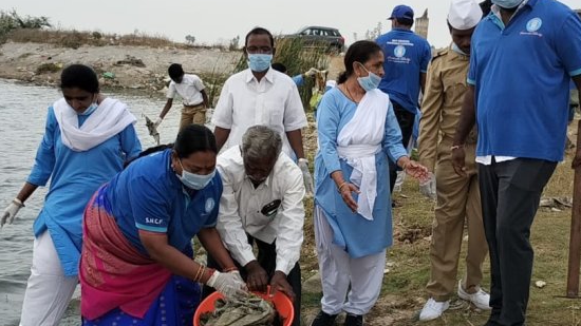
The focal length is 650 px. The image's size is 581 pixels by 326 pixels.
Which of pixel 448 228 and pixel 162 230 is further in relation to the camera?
pixel 448 228

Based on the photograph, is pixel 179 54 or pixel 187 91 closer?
pixel 187 91

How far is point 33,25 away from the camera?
1747 inches

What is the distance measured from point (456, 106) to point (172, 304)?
213 centimetres

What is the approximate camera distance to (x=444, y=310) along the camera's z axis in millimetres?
4120

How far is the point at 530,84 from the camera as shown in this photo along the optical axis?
3.00 m

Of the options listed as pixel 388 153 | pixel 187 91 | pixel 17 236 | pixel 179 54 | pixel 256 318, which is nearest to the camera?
pixel 256 318

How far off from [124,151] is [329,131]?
4.50 ft

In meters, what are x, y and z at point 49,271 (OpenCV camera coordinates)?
(-1.45, 0.66, 3.88)

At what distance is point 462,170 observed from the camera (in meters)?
3.80

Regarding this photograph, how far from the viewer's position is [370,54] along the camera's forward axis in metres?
3.79

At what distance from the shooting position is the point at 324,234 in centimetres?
386

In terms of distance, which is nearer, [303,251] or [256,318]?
[256,318]

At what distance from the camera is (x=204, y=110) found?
401 inches

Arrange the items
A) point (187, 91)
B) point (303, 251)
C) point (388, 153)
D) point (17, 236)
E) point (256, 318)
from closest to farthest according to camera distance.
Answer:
point (256, 318), point (388, 153), point (303, 251), point (17, 236), point (187, 91)

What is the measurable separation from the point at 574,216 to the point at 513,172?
567mm

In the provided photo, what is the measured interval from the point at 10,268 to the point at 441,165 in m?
4.78

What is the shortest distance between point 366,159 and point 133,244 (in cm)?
139

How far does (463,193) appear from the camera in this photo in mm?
3939

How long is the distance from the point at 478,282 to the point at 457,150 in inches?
37.8

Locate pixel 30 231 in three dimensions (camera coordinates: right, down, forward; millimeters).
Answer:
(-3239, 855, 8036)

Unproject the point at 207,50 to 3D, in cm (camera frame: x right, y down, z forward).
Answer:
(-478, -651, 3755)

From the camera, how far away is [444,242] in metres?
3.99
